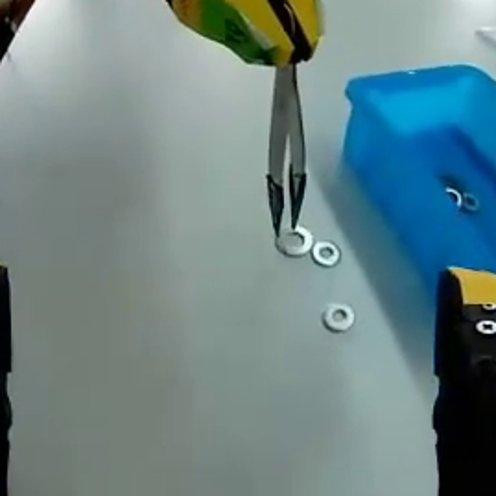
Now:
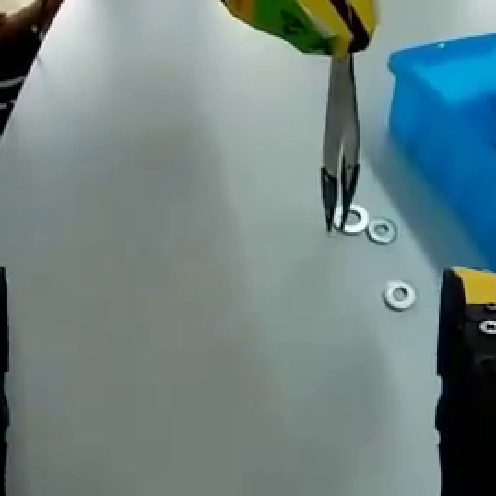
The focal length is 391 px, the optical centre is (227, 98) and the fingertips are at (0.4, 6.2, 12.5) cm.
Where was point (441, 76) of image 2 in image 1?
[399, 105]
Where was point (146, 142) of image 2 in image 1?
[107, 145]
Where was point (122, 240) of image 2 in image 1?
[78, 241]
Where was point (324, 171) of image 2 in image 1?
[270, 179]
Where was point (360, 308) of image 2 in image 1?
[300, 328]
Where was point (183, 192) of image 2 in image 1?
[139, 197]
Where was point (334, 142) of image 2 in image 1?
[278, 149]
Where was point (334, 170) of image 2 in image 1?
[280, 178]
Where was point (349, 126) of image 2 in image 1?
[293, 136]
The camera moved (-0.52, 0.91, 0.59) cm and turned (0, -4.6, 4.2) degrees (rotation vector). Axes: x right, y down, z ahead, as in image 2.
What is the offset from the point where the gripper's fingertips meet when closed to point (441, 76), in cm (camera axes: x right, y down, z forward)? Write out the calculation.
Match in image 1: (399, 105)
Lens distortion: too large to triangulate
Depth: about 22.9 cm
Right of the camera: about 14.1 cm
Down from the camera: about -1.5 cm
From the fingertips = (right, down, depth) - fingertips = (14.1, -1.5, 22.9) - (0.4, 6.2, 12.5) = (13.7, -7.7, 10.4) cm
Would closing now pinch that exact spot? no
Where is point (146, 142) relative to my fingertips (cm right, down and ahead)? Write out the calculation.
Match in image 1: (107, 145)
Lens distortion: too large to triangulate
Depth: about 25.3 cm
Right of the camera = (x - centre x) * depth / focal length = (146 - 227) * 25.3 / 391 = -5.2 cm
Down from the camera = (y - centre y) * depth / focal length = (142 - 98) * 25.3 / 391 = 2.8 cm
From the fingertips = (right, down, depth) - fingertips = (-5.2, 2.8, 25.3) - (0.4, 6.2, 12.5) = (-5.6, -3.4, 12.8) cm
Would closing now pinch that exact spot? no
